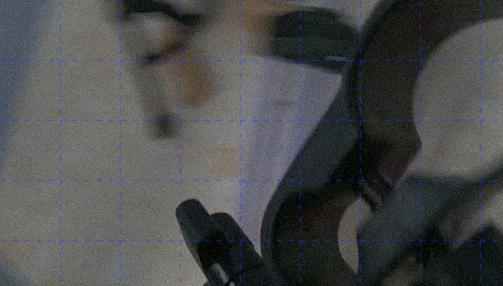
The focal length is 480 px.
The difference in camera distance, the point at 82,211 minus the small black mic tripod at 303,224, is 404 millimetres.
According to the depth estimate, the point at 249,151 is 381 millimetres from the camera.
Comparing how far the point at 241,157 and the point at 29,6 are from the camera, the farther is the point at 29,6.
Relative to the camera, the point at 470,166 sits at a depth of 279 millimetres.
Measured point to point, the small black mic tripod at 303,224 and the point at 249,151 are 289 millimetres apart.
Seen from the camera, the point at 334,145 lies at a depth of 84 millimetres.
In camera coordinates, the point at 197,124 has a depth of 417 millimetres.
